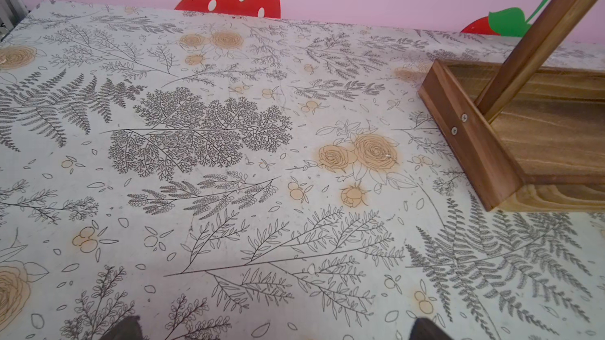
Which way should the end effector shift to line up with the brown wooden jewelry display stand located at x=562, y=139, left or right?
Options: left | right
right
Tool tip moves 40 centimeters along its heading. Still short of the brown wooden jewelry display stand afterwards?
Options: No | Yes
No
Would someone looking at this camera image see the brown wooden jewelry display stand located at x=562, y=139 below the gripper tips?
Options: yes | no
no
